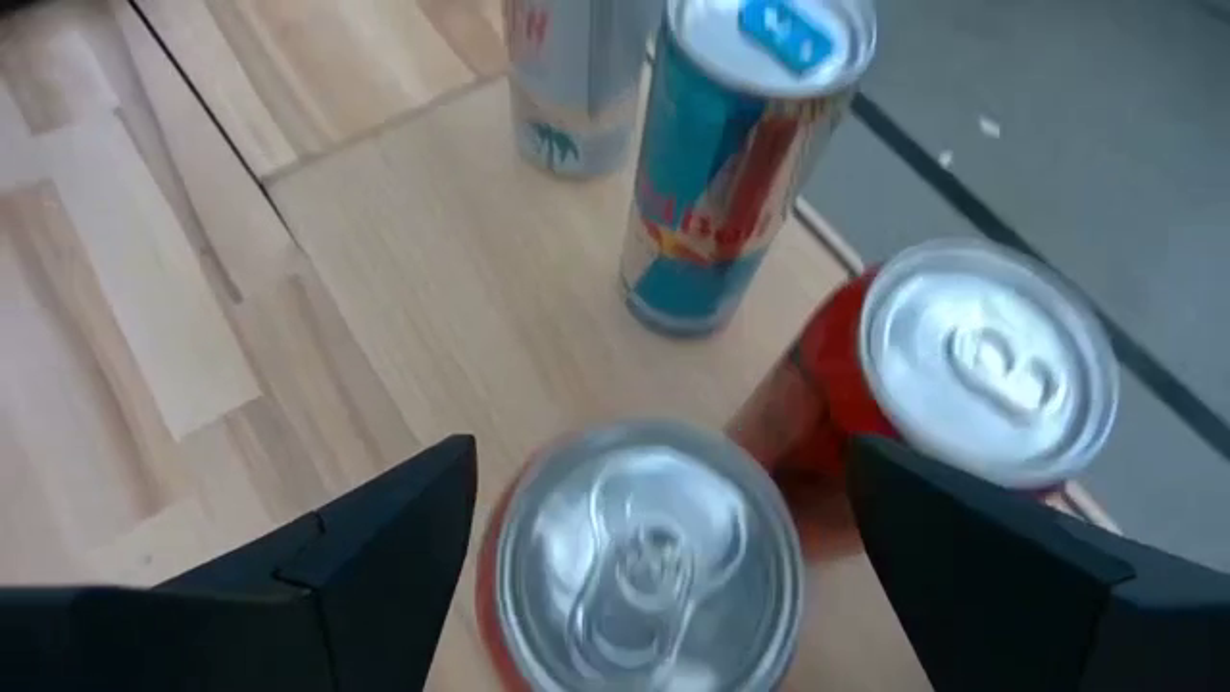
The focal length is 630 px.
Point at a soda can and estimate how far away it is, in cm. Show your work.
Position in the image: (639, 596)
Edge pixels: (481, 556), (800, 553)
Size in the image = sqrt((800 - 481)^2 + (556 - 553)^2) = 319 px
Actual size ≈ 5.7 cm
Distance = focal length * actual size / size in the image = 630 * 5.7 / 319 = 11.3 cm
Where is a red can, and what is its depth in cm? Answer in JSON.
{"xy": [950, 356], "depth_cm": 13.1}
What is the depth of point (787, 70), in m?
0.147
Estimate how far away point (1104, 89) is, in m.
1.589
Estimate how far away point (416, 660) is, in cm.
8.1
